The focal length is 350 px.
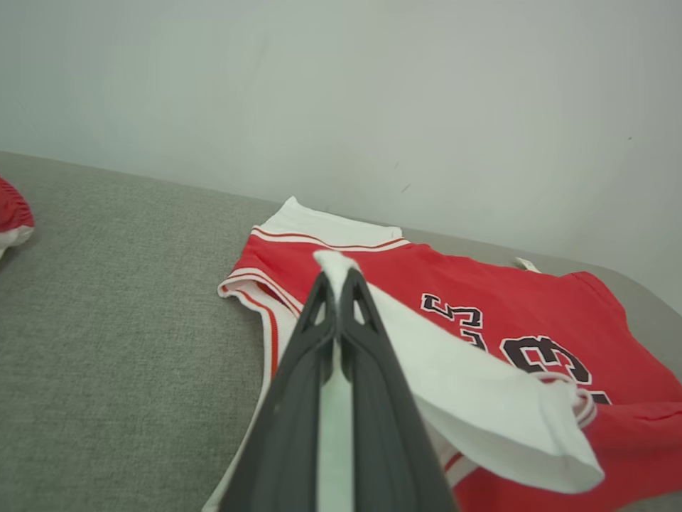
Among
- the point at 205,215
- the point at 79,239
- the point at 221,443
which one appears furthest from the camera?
the point at 205,215

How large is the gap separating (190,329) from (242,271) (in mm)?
55

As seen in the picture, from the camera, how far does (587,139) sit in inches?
23.06

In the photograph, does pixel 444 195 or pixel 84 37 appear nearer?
pixel 84 37

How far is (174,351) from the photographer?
179 millimetres

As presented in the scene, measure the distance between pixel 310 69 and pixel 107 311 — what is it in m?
0.374

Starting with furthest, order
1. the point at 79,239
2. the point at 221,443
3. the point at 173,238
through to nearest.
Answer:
1. the point at 173,238
2. the point at 79,239
3. the point at 221,443

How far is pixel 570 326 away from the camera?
337 mm

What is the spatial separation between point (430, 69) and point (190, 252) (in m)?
0.403

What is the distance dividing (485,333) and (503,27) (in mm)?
422

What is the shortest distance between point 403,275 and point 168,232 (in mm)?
191

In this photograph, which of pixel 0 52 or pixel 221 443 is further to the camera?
pixel 0 52

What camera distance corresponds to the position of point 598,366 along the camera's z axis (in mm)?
289

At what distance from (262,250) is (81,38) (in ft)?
1.118

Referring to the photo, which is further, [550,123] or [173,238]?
[550,123]

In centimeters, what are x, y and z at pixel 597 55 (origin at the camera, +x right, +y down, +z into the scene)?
(38.1, -29.8, 50.7)

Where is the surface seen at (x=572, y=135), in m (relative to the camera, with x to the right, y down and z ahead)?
(0.382, -0.200, 0.575)

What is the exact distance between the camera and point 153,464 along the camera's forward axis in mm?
138

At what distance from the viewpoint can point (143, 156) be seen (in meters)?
0.440

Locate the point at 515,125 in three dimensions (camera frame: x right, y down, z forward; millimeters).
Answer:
(270, -203, 542)

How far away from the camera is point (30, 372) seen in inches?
5.78

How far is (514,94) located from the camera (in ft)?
1.679

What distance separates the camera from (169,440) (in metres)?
0.147
